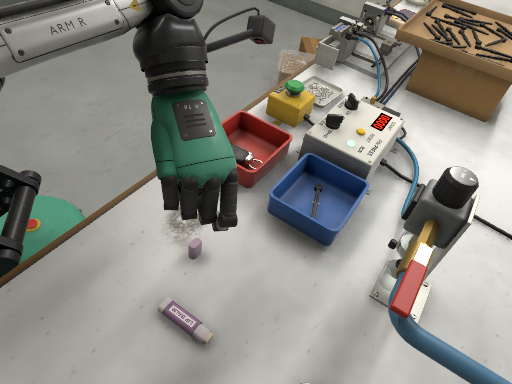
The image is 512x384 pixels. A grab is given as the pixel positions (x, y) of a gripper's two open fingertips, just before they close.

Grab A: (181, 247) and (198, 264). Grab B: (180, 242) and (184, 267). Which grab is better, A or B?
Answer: A

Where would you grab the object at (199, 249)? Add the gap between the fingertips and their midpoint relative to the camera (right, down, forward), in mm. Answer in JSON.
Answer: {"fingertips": [[185, 244], [205, 258]], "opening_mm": 34, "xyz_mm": [-79, 78, 500]}

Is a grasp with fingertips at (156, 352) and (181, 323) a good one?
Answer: No

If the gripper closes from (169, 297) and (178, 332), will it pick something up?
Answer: No

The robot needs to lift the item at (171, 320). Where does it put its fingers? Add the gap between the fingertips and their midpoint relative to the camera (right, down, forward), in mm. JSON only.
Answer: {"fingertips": [[173, 337], [196, 310]], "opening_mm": 41, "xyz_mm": [-80, 149, 434]}

